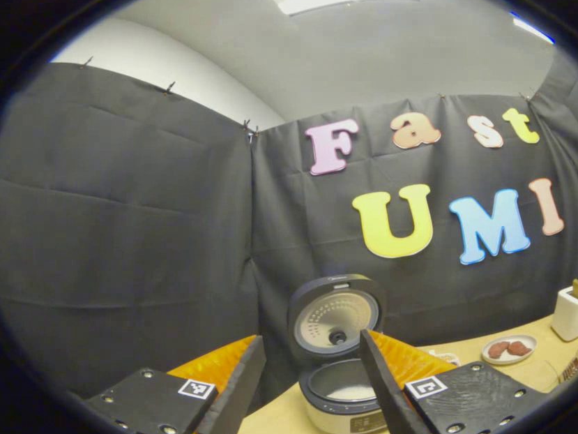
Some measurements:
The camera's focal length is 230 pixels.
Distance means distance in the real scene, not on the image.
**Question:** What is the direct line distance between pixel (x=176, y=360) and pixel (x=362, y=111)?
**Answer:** I get 171.3 centimetres.

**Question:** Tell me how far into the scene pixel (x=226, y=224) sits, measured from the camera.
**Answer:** Estimated at 107.8 centimetres.

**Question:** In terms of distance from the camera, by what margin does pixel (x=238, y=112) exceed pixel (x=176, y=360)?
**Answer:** It's 155.1 centimetres farther away.

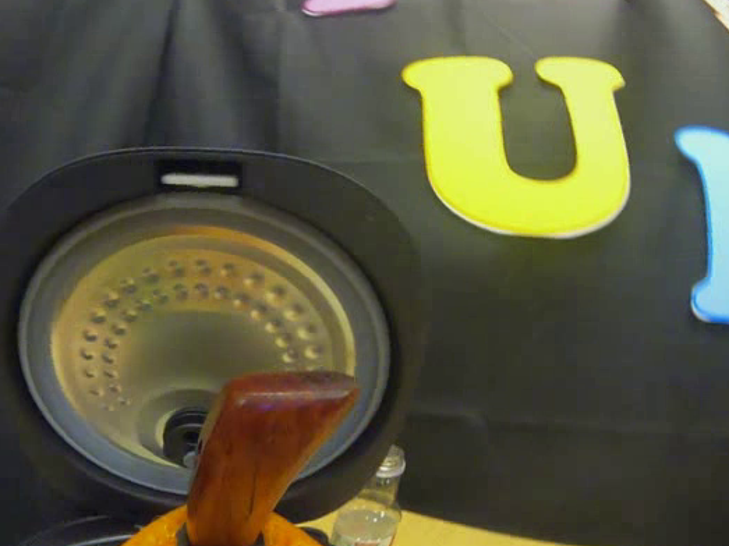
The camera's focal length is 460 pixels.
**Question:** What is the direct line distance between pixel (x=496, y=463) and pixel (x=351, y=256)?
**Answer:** I get 55.9 centimetres.

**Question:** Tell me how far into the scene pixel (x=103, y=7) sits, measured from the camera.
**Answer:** Estimated at 67.4 centimetres.

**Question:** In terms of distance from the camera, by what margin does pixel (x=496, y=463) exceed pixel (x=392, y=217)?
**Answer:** It's 40.9 centimetres farther away.

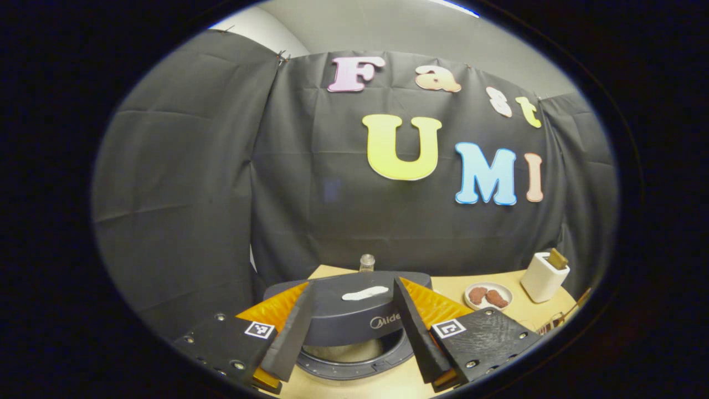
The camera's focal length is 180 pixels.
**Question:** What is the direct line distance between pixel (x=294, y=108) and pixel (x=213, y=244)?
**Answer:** I get 85.4 centimetres.

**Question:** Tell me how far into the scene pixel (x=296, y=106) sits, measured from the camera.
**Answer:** Estimated at 78.4 centimetres.

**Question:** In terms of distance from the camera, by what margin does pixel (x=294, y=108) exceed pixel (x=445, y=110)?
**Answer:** It's 11.2 centimetres farther away.

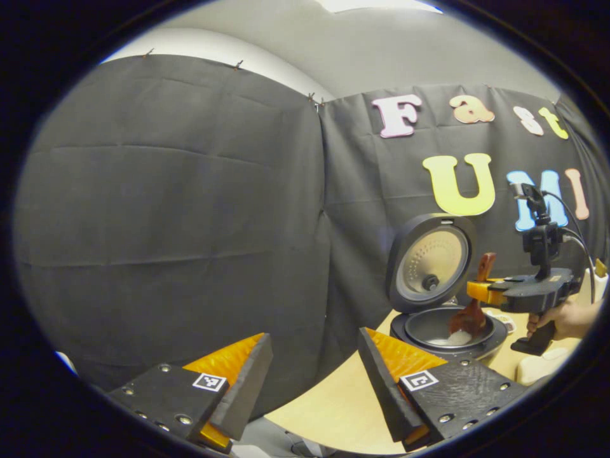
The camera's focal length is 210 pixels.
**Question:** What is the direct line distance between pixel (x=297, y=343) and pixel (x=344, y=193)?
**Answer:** I get 90.7 centimetres.

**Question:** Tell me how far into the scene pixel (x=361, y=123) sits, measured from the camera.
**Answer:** Estimated at 105.7 centimetres.

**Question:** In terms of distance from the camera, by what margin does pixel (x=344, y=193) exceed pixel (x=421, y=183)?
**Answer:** It's 23.2 centimetres farther away.

